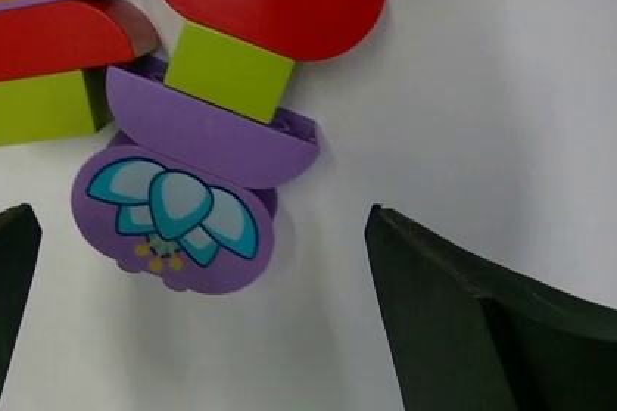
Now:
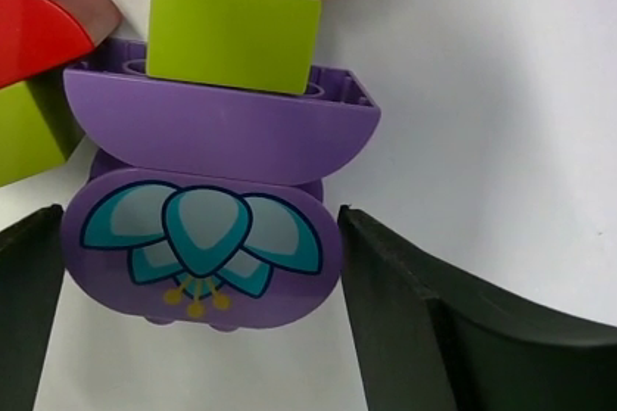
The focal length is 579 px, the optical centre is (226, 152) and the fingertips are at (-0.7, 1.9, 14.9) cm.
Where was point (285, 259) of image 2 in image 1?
[230, 242]
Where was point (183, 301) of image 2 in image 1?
[148, 256]
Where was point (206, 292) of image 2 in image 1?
[167, 253]
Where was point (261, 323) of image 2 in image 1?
[203, 288]
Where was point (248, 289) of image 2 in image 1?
[198, 258]
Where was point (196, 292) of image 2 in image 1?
[160, 251]
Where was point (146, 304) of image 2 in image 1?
[121, 251]
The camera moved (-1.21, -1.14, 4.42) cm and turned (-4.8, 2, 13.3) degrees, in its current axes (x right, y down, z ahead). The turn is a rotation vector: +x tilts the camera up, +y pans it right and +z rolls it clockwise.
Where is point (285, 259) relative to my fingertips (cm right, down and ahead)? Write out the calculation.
In image 1: (230, 242)
Lens distortion: small
Corrected for the turn = (230, 242) rotated by (4.8, -2, -13.3) degrees = (225, 192)
Disparity in y = 192 − 259 = -67 px
Pixels from centre = 192 − 152 = 40 px
Depth = (focal length × move down − pixels from centre × move ahead) / disparity = (579 × (-1.14) − 40 × 4.42) / (-67) = (-660.06 − 176.8) / (-67) = -836.86 / (-67) = 12.5 cm
Right of the camera = (x − centre x) × depth / focal length = (285 − 226) × 12.5 / 579 = 1.3 cm
Down from the camera = (y − centre y) × depth / focal length = (259 − 152) × 12.5 / 579 = 2.3 cm
From the fingertips = (right, down, depth) − fingertips = (1.3, 2.3, 12.5) − (-0.7, 1.9, 14.9) = (2.0, 0.4, -2.4) cm
Is that point where the fingertips would close? maybe
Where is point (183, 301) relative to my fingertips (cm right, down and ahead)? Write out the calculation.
In image 1: (148, 256)
Lens distortion: small
Corrected for the turn = (148, 256) rotated by (4.8, -2, -13.3) degrees = (149, 225)
Disparity in y = 225 − 301 = -76 px
Pixels from centre = 225 − 152 = 73 px
Depth = (focal length × move down − pixels from centre × move ahead) / disparity = (579 × (-1.14) − 73 × 4.42) / (-76) = (-660.06 − 322.66) / (-76) = -982.72 / (-76) = 12.9 cm
Right of the camera = (x − centre x) × depth / focal length = (183 − 226) × 12.9 / 579 = -1.0 cm
Down from the camera = (y − centre y) × depth / focal length = (301 − 152) × 12.9 / 579 = 3.3 cm
From the fingertips = (right, down, depth) − fingertips = (-1.0, 3.3, 12.9) − (-0.7, 1.9, 14.9) = (-0.3, 1.4, -2.0) cm
Is that point where the fingertips would close? yes
